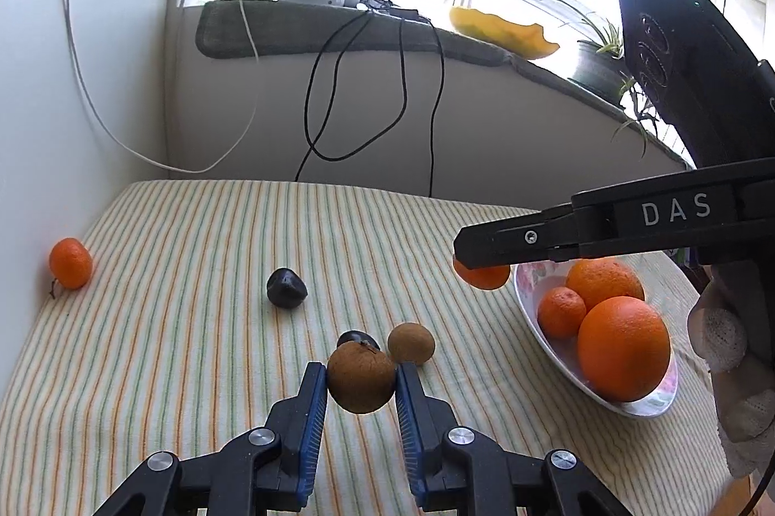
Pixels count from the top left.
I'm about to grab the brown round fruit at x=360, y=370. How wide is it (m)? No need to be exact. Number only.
0.02

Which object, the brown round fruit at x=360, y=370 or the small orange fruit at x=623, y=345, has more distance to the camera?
small orange fruit

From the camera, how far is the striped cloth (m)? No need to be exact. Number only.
0.17

